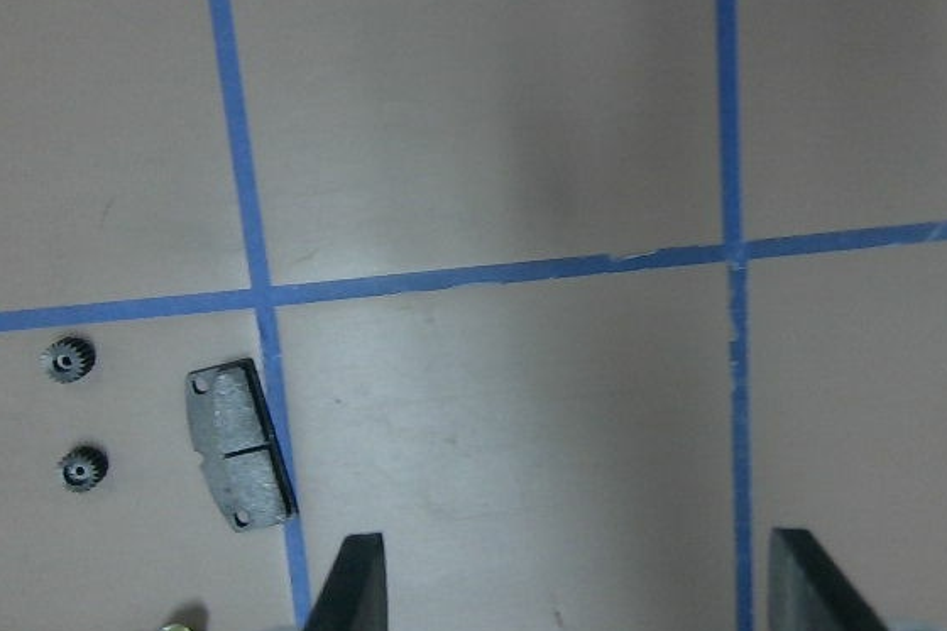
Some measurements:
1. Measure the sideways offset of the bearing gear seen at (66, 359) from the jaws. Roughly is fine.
Left: 256 millimeters.
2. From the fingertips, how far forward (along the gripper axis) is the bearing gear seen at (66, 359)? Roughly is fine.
265 millimeters.
